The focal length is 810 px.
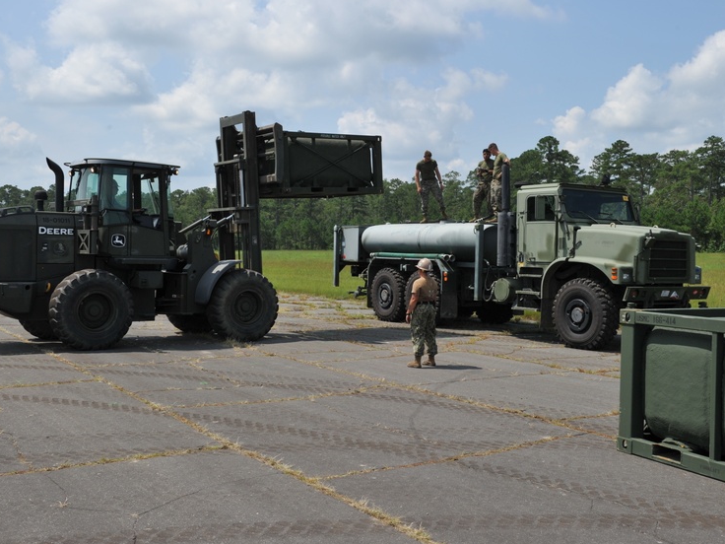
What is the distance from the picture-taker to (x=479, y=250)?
15.9 metres

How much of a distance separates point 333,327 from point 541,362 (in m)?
6.15

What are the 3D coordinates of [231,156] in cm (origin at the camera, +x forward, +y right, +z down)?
(1585, -253, -225)

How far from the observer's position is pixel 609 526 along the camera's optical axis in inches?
192

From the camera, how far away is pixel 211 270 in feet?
47.5

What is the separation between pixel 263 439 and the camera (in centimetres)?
709

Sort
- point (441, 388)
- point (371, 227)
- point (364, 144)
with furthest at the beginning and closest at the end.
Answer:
point (371, 227), point (364, 144), point (441, 388)

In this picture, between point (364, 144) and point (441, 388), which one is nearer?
point (441, 388)

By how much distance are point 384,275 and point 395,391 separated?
9.15m

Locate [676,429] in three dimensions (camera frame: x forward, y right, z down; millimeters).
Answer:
(6139, 2391, 1198)

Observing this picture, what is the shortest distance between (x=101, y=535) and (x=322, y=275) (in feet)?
121

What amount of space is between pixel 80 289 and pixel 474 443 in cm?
792

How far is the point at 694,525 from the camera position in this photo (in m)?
4.91

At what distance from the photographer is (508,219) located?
15476 millimetres

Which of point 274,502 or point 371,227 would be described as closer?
point 274,502

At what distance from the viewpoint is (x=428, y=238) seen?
17.4 m

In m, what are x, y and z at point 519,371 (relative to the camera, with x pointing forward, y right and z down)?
(11.28, 2.19, 1.38)

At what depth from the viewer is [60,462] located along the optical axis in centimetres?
632

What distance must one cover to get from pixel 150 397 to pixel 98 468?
2.85 meters

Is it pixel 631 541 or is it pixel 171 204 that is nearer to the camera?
pixel 631 541

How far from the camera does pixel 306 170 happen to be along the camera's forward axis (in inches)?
609

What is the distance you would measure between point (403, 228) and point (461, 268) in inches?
81.9

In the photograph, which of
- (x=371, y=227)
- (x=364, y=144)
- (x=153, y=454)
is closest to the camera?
(x=153, y=454)
